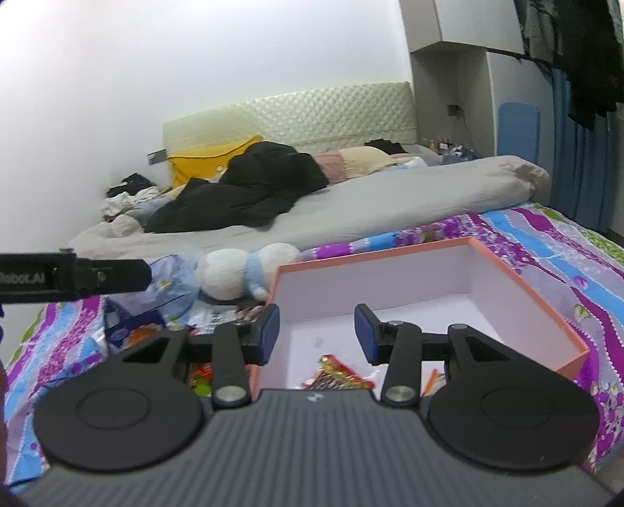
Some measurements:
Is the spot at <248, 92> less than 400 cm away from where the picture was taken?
yes
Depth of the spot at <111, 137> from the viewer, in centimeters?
The spot at <111, 137> sits about 171 cm away.
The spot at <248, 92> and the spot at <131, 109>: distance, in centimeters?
It's about 95 cm.
